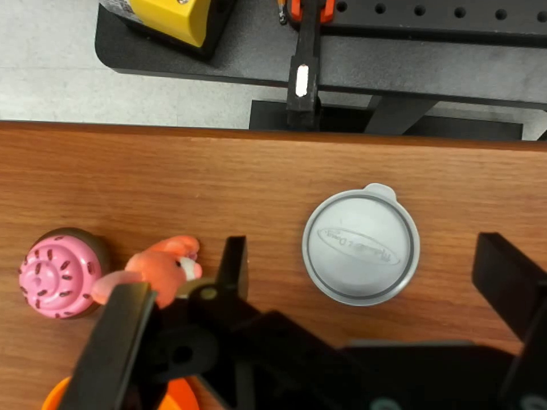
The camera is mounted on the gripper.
Query: Is the lid seen at (x=358, y=285) farther from the camera than the rabbit toy seen at (x=162, y=270)? Format: JSON
Result: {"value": true}
Query: Please give distance of the rabbit toy seen at (x=162, y=270) from the counter seen at (x=243, y=171). Use centimeters. Format: JSON
Result: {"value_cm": 8.5}
Query: camera to the counter seen at (x=243, y=171) distance pls
Use centimeters. Format: JSON
Result: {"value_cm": 26.2}
Query: Give me the range from the camera to point (x=29, y=229). Use centimeters. Format: JSON
Result: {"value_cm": 27.8}
Query: Say the depth of point (x=346, y=72). Use centimeters. Format: JSON
Result: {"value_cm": 29.8}
Query: Please report the distance between the lens and point (x=16, y=380). Use centimeters. Format: JSON
Result: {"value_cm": 27.5}
Query: Depth to point (x=340, y=60), please. Use centimeters. Format: JSON
Result: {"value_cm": 29.8}
